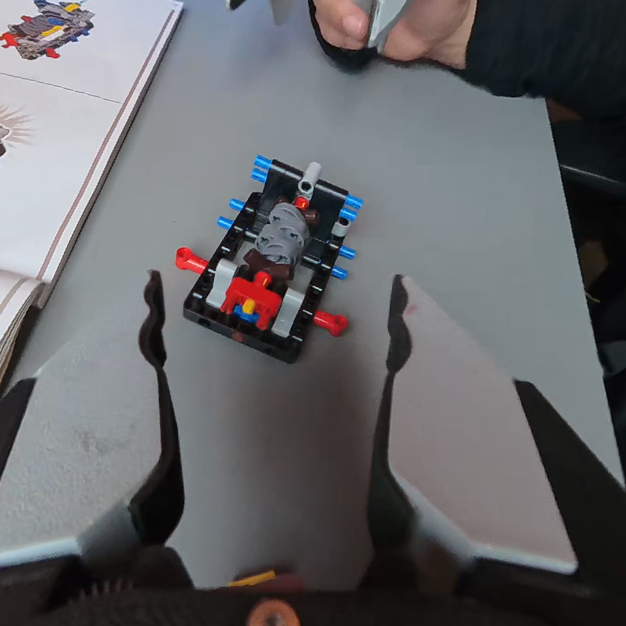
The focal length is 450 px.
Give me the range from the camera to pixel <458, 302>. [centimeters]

approximately 25.6 centimeters

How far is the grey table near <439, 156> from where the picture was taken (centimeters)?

approximately 32.2 centimeters

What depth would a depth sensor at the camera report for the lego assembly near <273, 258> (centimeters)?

approximately 20.1 centimeters

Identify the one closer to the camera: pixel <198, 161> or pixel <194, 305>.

pixel <194, 305>

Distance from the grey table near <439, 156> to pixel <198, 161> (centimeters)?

approximately 16.8 centimeters

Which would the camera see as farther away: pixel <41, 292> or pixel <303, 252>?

pixel <303, 252>

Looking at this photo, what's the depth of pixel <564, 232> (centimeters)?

approximately 31.7 centimeters

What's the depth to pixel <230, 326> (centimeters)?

approximately 19.4 centimeters

